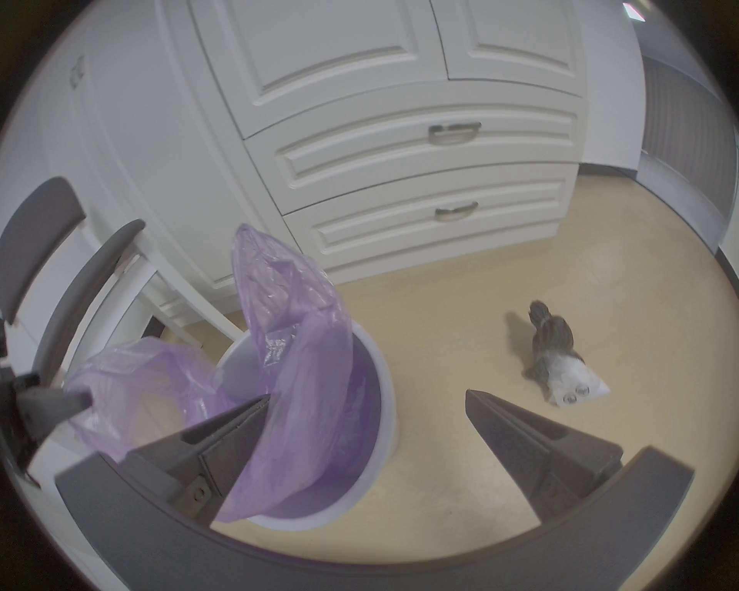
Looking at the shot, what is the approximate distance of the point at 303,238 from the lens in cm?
46.3

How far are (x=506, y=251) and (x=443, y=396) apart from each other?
46.5 centimetres

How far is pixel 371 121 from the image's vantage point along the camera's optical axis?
28.7 cm

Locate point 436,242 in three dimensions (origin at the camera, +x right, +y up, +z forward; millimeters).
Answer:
(182, 145, 513)

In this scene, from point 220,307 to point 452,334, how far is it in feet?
2.496

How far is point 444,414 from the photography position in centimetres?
31.8

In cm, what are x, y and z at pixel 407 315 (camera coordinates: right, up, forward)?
(9.4, -4.6, 47.8)

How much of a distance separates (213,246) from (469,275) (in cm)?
69.7

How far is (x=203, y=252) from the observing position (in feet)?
1.475

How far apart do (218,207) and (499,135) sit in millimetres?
637

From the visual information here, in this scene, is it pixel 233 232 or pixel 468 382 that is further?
pixel 233 232

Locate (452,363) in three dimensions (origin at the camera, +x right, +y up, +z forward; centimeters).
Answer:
(16.9, -13.6, 37.5)

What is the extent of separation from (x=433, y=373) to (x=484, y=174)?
0.446m

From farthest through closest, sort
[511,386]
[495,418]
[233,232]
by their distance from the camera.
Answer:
[233,232] > [511,386] > [495,418]

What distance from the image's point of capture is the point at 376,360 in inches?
6.55

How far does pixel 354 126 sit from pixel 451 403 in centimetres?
53.8

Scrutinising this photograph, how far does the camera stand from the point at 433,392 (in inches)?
13.76

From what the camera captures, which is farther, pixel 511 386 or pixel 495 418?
pixel 511 386

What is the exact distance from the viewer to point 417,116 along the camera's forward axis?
0.281m

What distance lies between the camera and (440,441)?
28.8cm

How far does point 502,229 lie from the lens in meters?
0.484

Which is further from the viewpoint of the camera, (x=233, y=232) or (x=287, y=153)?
(x=233, y=232)

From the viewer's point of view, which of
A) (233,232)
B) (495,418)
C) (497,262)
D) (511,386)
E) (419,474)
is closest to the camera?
(495,418)
